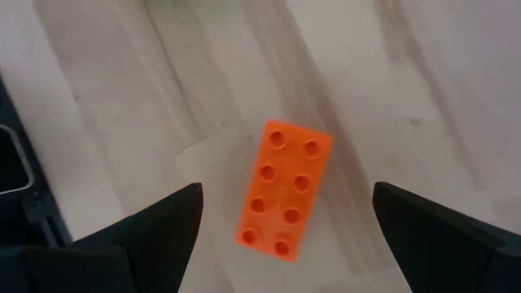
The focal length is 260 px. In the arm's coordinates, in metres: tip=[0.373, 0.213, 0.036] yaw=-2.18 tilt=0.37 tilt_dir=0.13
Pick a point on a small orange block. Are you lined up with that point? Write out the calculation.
Small orange block: at (295, 146)
Spot straight below the gripper: (290, 187)
Error right in the picture ≈ 0.002 m
Error up in the picture ≈ 0.018 m
Picture right, in the arm's axes = (cos(yaw), sin(yaw)) = (cos(-2.18), sin(-2.18)) = (-0.572, -0.820)
Picture up, in the arm's axes = (-sin(yaw), cos(yaw)) = (0.820, -0.572)
Move = error right × picture right + error up × picture up = 0.002 × (-0.572, -0.820) + 0.018 × (0.820, -0.572) = (0.014, -0.012) m
Goal = tip + move = (0.373, 0.213) + (0.014, -0.012) = (0.387, 0.201) m
Distance to move = √(0.014² + (-0.012)²) = 0.018 m
Lined up (within 0.02 m)? 0.018 < 0.02, so yes
